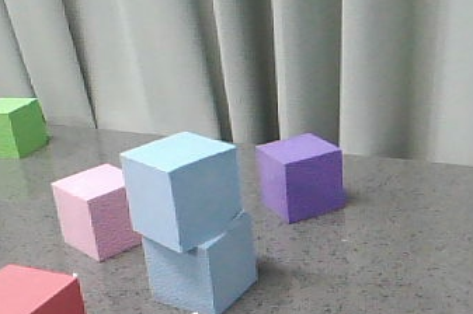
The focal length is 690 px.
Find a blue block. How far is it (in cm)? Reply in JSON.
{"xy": [183, 188], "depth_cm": 45.9}
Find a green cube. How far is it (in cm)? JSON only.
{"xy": [9, 125], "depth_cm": 84.3}
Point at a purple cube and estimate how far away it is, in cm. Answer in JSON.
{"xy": [302, 167], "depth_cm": 61.6}
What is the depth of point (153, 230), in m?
0.488
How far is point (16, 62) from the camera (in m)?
0.975
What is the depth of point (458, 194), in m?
0.660
